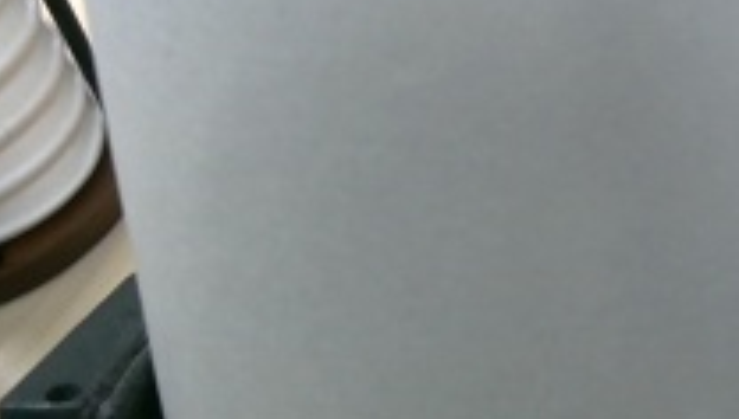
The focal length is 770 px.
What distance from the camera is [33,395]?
0.068 m

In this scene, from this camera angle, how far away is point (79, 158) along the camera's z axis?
24.5 centimetres

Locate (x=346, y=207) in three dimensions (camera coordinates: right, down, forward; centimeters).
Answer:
(-0.1, 0.0, 5.1)

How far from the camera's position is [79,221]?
24.0cm

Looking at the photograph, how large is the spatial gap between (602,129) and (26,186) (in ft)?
0.712

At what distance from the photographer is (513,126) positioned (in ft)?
0.154

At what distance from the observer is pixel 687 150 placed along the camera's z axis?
4.7 cm

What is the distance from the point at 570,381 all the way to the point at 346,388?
0.016 meters

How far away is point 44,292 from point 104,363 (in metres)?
0.181

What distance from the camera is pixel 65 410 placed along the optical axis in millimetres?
66

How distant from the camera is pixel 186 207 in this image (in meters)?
0.057

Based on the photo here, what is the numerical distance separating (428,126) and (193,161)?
0.017 metres

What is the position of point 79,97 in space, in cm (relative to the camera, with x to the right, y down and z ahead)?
(-8.8, -3.4, 24.6)

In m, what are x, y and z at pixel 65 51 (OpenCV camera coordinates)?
(-0.092, -0.048, 0.246)

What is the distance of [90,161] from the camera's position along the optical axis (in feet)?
0.817

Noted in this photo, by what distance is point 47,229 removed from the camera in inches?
9.40

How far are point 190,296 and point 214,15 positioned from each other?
22mm
